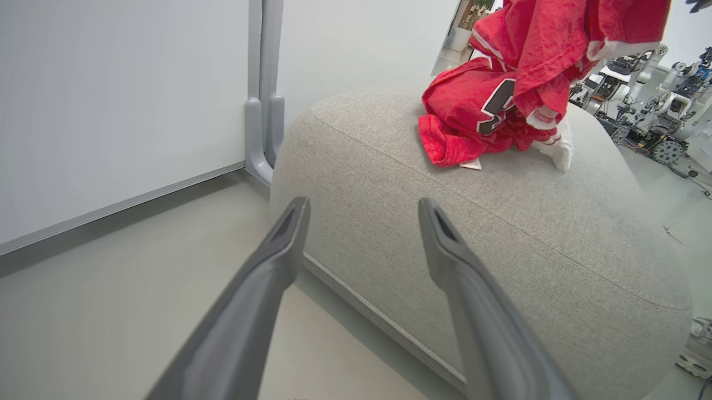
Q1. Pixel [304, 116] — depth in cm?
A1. 38.9 cm

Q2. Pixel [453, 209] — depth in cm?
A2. 29.5 cm

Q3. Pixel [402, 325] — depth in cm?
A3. 35.7 cm

